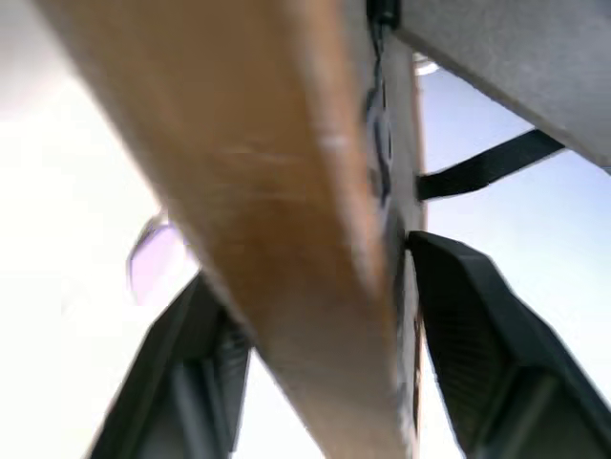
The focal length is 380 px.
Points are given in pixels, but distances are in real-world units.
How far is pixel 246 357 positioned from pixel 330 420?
26mm

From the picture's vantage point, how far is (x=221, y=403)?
0.215ft

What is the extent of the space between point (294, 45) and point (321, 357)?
50mm

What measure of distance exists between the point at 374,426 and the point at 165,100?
0.253 ft

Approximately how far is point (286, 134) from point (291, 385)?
50 millimetres

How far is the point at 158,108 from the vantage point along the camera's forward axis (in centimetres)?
4.9

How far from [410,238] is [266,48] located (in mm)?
63

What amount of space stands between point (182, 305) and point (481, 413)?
5.6cm

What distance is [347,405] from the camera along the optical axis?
0.251 feet

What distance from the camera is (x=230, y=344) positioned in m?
0.066

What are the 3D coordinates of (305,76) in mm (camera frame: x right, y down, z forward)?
(1, -18, 44)

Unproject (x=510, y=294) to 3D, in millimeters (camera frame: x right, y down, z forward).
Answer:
(37, 11, 66)

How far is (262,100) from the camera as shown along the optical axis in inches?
1.83

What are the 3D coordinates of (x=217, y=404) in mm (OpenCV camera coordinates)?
(-14, 30, 65)

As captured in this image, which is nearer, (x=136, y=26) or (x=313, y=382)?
(x=136, y=26)

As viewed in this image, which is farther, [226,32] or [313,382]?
[313,382]

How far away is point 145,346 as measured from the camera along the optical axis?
0.066m

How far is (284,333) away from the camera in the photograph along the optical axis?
0.210ft

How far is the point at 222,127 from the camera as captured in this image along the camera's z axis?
0.161 ft

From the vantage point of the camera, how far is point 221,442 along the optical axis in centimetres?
6.8

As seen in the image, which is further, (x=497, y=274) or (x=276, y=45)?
(x=497, y=274)
